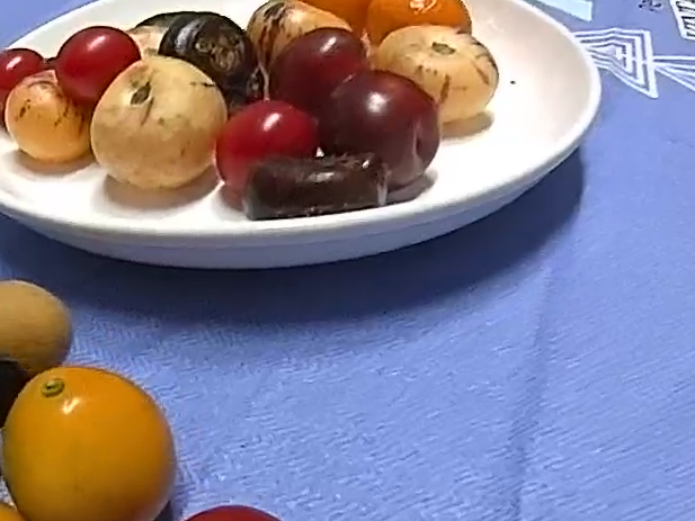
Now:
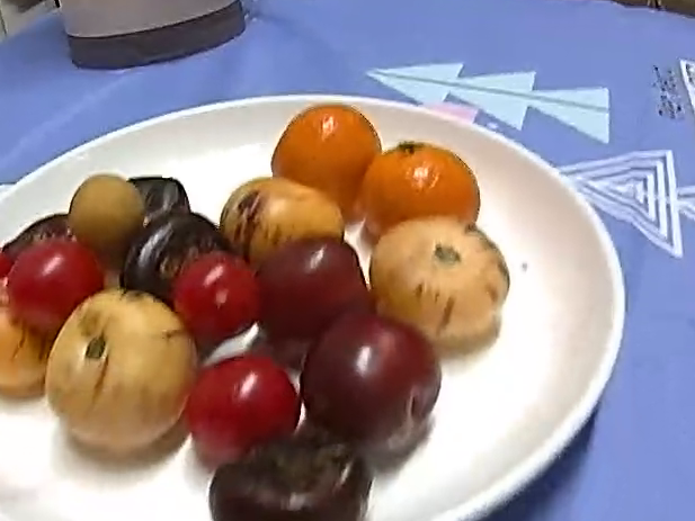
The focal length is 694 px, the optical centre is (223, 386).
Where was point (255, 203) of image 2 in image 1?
[278, 11]
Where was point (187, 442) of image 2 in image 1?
[216, 183]
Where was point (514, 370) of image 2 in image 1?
[507, 145]
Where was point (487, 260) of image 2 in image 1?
[478, 52]
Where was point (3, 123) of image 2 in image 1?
[25, 7]
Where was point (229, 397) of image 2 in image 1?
[255, 127]
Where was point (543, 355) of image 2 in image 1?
[532, 133]
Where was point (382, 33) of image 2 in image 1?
out of view
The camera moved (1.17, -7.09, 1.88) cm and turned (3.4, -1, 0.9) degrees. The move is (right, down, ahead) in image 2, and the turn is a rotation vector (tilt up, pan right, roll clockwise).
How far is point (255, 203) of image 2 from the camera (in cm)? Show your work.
Match in image 1: (278, 11)
Lens distortion: too large to triangulate
Depth by eye ≈ 23.5 cm
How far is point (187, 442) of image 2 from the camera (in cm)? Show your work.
Match in image 1: (216, 183)
Lens distortion: small
With the camera's turn undone = (216, 183) rotated by (-3.4, 1, -0.9) degrees = (225, 227)
Parallax in y = 227 − 442 = -215 px
Pixels from centre = 227 − 386 = -159 px
Depth = (focal length × move down − pixels from centre × move ahead) ÷ parallax = (694 × (-7.09) − (-159) × 1.88) ÷ (-215) = (-4920.46 − (-298.92)) ÷ (-215) = -4621.54 ÷ (-215) = 21.5 cm
